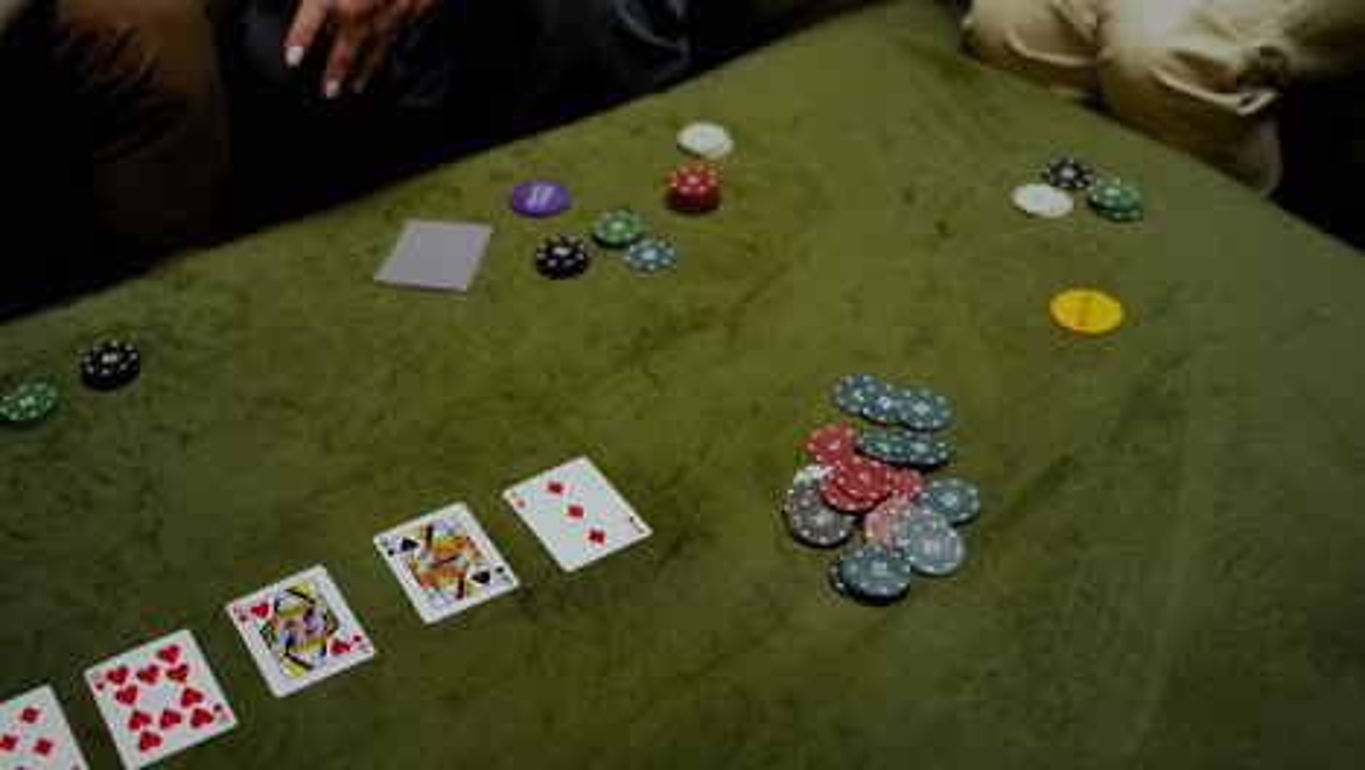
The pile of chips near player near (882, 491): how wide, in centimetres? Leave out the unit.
13.6
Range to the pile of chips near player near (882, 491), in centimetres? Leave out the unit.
106.0
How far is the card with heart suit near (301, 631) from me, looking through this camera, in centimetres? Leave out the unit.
99.6
